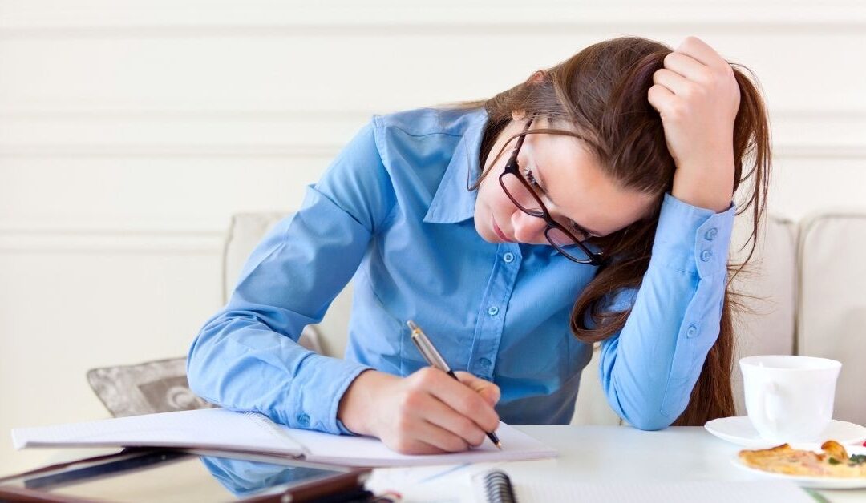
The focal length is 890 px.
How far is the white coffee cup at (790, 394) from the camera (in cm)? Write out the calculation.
Edge pixels: (739, 367), (841, 367)
True size ≈ 10.8 cm
Size in pixels = 841 - 739 = 102 px
Distance = focal length × true size / size in pixels = 890 × 10.8 / 102 = 94.2 cm
